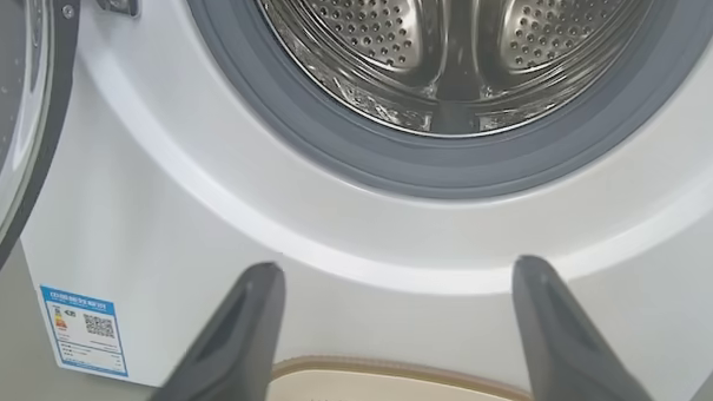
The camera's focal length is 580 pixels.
Not the pixel distance, the real one: how far is pixel (288,59) from pixel (503,155)? Answer: 15.8 centimeters
Not the pixel distance, the real one: how far is pixel (103,341) from pixel (230,166)? Answer: 22.5 centimeters
Not the pixel distance, the real one: how far is pixel (255,182) from pixel (503,281)? Answer: 20.1 centimeters
What's the camera's distance to pixel (503,281)? Answer: 44.2 centimeters
Assess if pixel (167,257) is at a larger distance from the camera than pixel (103,341). True or false? Answer: false
What is the distance between the camera and pixel (255,182)? Answer: 43.1 centimeters
